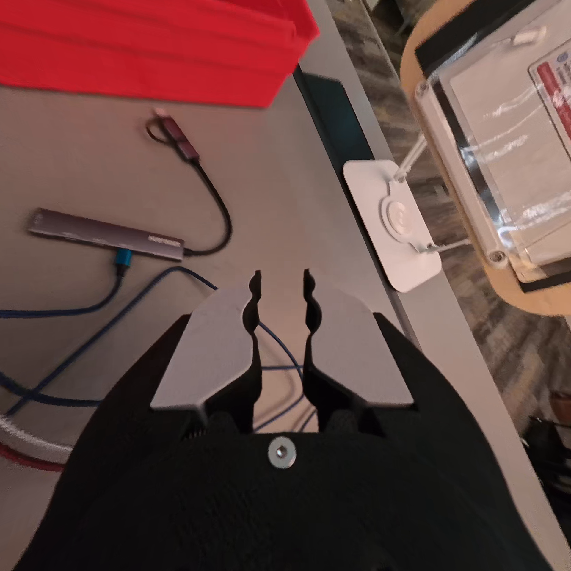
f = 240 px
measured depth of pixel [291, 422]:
243 millimetres.
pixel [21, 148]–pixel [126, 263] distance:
123 millimetres.
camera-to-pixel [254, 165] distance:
301 millimetres.
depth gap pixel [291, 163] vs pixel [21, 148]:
140 millimetres.
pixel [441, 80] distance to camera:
253 millimetres.
